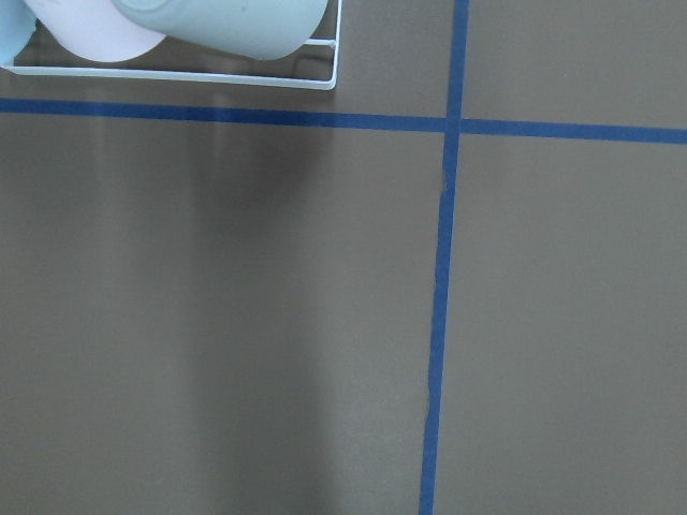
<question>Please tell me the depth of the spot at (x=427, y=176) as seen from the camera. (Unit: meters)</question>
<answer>0.34 m.</answer>
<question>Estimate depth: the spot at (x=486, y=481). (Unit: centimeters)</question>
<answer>35 cm.</answer>
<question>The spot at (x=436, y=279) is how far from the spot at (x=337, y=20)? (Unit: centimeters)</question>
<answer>19 cm.</answer>
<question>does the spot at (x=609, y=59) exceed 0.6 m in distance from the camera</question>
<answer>No.</answer>
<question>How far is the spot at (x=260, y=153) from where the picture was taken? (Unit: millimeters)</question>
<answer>343 mm.</answer>
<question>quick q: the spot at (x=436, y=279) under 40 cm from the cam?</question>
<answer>Yes.</answer>
